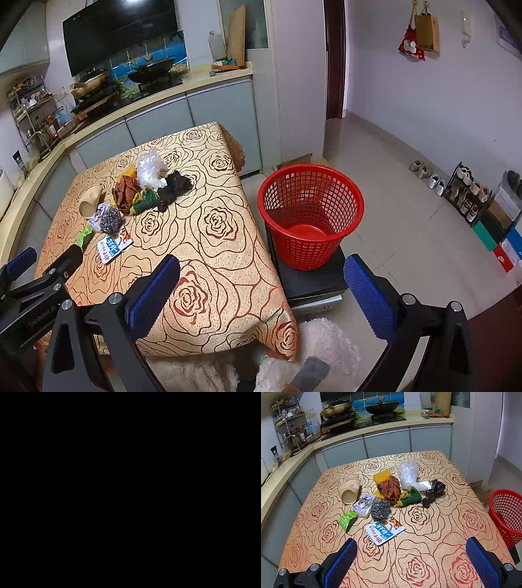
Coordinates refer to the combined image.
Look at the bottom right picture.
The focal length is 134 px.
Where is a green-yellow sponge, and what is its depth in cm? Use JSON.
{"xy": [409, 496], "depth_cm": 37.4}
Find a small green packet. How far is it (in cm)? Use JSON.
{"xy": [347, 520], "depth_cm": 32.5}
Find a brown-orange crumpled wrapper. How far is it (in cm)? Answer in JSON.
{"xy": [390, 488], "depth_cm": 35.9}
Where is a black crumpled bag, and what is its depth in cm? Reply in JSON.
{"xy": [434, 492], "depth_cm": 35.9}
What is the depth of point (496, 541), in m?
0.269
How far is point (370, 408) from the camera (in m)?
0.895
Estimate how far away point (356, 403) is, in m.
1.053
